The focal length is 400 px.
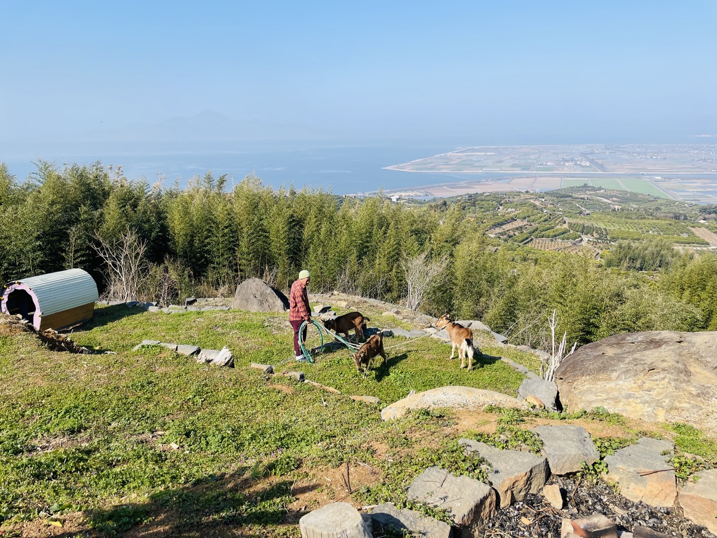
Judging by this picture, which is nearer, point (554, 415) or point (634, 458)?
point (634, 458)

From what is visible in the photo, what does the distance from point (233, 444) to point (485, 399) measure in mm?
3538

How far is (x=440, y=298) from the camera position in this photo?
20031 millimetres

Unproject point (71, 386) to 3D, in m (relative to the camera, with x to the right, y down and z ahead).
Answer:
(-4.36, 1.78, 6.07)

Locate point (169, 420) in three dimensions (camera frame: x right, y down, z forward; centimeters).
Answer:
(-251, 201, 531)

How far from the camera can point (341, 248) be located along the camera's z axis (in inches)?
734

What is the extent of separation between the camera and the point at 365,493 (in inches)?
144

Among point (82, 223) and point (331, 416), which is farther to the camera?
point (82, 223)

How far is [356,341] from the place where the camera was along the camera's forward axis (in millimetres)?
9852

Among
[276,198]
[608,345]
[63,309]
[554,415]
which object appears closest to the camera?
[554,415]

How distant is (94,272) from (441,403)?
1640cm

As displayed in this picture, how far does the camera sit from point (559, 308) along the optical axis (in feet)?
53.5

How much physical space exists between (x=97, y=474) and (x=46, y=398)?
8.11 ft

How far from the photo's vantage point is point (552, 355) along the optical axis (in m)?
7.67

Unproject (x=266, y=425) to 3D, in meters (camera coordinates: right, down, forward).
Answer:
(-1.20, 2.05, 5.23)

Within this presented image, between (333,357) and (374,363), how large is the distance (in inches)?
36.3

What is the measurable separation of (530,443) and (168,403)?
4.90m

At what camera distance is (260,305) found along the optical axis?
13.4 m

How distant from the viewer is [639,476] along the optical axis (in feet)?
12.6

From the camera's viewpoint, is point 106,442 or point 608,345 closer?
point 106,442

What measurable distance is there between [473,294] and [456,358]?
443 inches

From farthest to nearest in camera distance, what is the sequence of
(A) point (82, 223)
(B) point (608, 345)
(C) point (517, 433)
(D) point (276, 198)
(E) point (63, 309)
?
(D) point (276, 198), (A) point (82, 223), (E) point (63, 309), (B) point (608, 345), (C) point (517, 433)

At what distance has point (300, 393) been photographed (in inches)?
256
